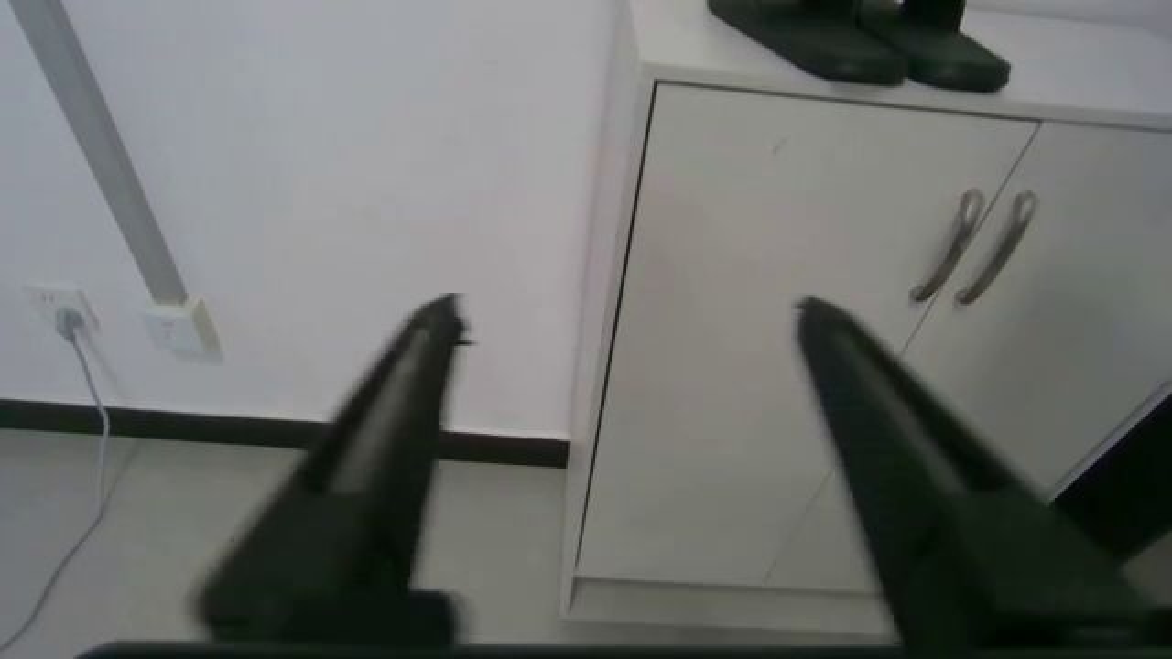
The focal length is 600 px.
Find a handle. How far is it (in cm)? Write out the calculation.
Position in the image: (925, 290)
Endpoints: (921, 300), (980, 193)
Size in pixels = sqrt((980 - 921)^2 + (300 - 193)^2) = 122 px
True size: about 6.1 cm
Distance = focal length * true size / size in pixels = 600 * 6.1 / 122 = 30.0 cm
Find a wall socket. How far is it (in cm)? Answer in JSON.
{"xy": [50, 295], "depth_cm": 56.2}
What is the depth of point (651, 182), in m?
0.278
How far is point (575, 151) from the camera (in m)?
0.478
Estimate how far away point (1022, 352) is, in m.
0.358
